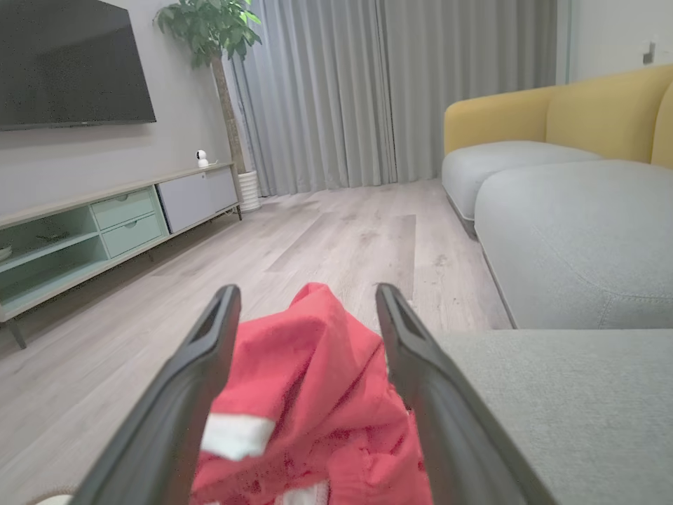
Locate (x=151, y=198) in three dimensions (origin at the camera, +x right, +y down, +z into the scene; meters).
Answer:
(-1.096, -0.320, 1.948)

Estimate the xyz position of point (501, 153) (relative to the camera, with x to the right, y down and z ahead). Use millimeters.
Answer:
(838, -501, 1835)

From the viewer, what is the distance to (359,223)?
2338 millimetres

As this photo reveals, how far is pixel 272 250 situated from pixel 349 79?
7.450 feet

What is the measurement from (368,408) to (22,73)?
221.6 cm

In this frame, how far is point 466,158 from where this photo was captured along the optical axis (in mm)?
2000

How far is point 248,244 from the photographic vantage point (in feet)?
7.32

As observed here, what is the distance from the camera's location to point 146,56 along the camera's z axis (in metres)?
2.41

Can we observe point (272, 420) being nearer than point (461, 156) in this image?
Yes

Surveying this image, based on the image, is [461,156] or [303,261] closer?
[303,261]

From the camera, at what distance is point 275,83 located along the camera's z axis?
359.4 cm

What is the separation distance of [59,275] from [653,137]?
255.8 cm

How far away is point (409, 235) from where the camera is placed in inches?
77.41

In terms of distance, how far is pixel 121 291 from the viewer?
66.61 inches

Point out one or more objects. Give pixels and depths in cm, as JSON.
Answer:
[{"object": "yellow sofa", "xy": [557, 112], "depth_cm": 221.4}, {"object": "garment", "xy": [306, 378], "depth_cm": 16.1}]

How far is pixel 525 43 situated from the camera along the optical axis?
121.44 inches

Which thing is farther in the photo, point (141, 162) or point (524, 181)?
point (141, 162)

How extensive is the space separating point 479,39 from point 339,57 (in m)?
1.25
